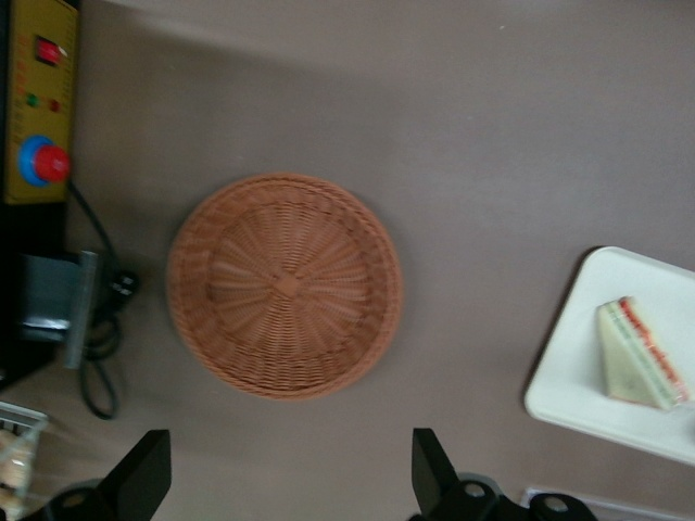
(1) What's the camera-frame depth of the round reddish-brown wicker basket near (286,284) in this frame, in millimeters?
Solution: about 560 millimeters
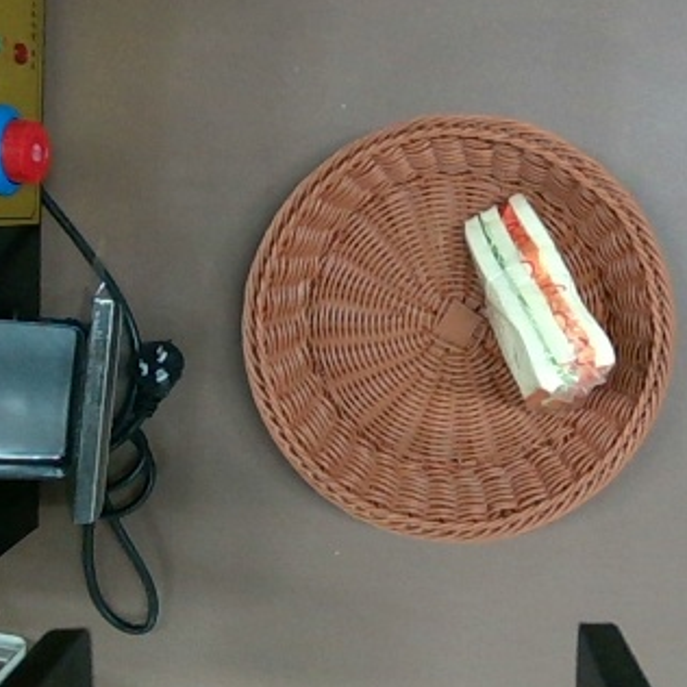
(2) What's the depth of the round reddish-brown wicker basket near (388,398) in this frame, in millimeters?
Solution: about 612 millimeters
